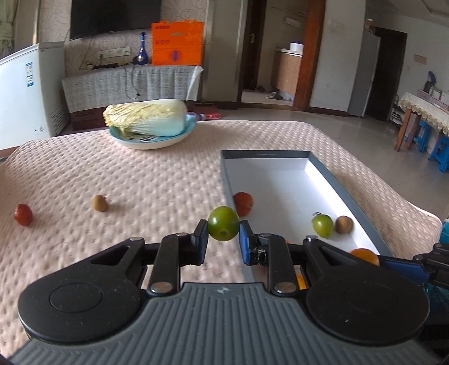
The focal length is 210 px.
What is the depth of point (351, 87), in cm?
247.1
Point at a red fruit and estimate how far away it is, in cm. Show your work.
Position in the image: (244, 202)
Edge pixels: (241, 191), (247, 214)
Size in pixels = √((247 − 241)² + (214 − 191)²) = 24 px
Real size ≈ 3.1 cm
Distance = focal length × real size / size in pixels = 210 × 3.1 / 24 = 27.1 cm
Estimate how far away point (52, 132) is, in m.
1.286
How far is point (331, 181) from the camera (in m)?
0.305
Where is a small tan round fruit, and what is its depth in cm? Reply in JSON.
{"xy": [98, 202], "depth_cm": 25.0}
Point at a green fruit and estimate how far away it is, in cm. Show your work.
Position in the image: (223, 222)
Edge pixels: (223, 206), (223, 241)
Size in pixels = 241 − 206 = 35 px
Real size ≈ 2.5 cm
Distance = focal length × real size / size in pixels = 210 × 2.5 / 35 = 15.0 cm
